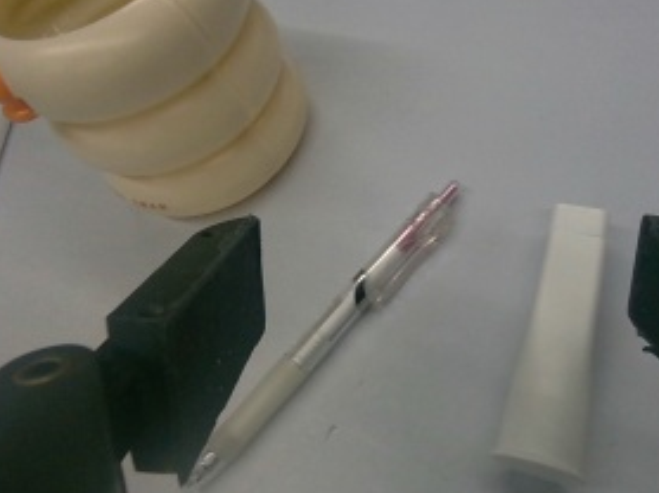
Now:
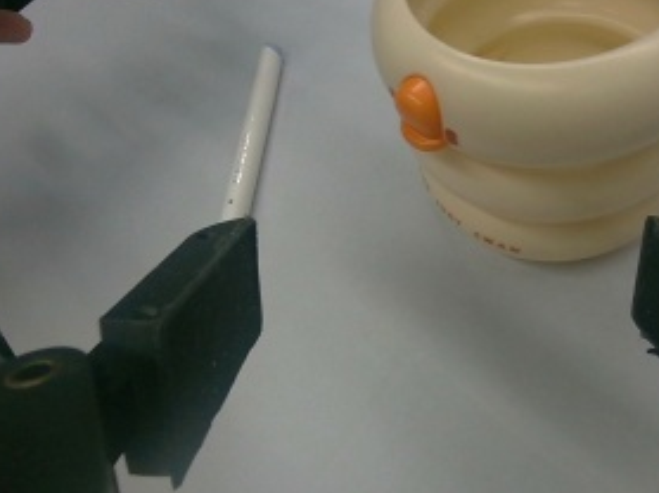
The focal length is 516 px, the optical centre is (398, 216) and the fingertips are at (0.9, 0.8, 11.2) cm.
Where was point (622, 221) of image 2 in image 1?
[237, 165]
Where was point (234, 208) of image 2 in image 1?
out of view
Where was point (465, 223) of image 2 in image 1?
[125, 194]
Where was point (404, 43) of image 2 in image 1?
out of view
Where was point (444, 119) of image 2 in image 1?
[11, 90]
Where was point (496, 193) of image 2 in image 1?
[104, 152]
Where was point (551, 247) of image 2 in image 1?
[188, 199]
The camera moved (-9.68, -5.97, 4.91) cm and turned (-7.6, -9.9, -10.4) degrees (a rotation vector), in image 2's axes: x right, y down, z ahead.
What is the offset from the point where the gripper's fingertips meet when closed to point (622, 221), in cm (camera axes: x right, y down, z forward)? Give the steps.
Match in image 1: (237, 165)
Lens distortion: small
With the camera's turn undone = (237, 165) rotated by (7.6, 9.9, 10.4) degrees = (345, 78)
Shift in x = 345 - 622 = -277 px
Pixels from centre = 345 - 398 = -53 px
Depth = (focal length * move right - pixels from centre * move ahead) / shift = (516 * (-9.68) - (-53) * 4.91) / (-277) = (-4994.88 - (-260.23)) / (-277) = -4734.65 / (-277) = 17.1 cm
Right of the camera = (x - centre x) * depth / focal length = (622 - 398) * 17.1 / 516 = 7.4 cm
Down from the camera = (y - centre y) * depth / focal length = (221 - 216) * 17.1 / 516 = 0.2 cm
From the fingertips = (right, down, depth) - fingertips = (7.4, 0.2, 17.1) - (0.9, 0.8, 11.2) = (6.5, -0.6, 5.9) cm
Would the fingertips close on that exact spot? no
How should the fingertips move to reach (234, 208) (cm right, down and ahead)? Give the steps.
Match in image 1: out of view, so can't triangulate
Depth ≈ 24.2 cm
Right of the camera = (x - centre x) * depth / focal length = (234 - 398) * 24.2 / 516 = -7.7 cm
Down from the camera = (y - centre y) * depth / focal length = (208 - 216) * 24.2 / 516 = -0.4 cm
From the fingertips = (right, down, depth) - fingertips = (-7.7, -0.4, 24.2) - (0.9, 0.8, 11.2) = (-8.6, -1.2, 13.0) cm
Would the fingertips close on that exact spot? no
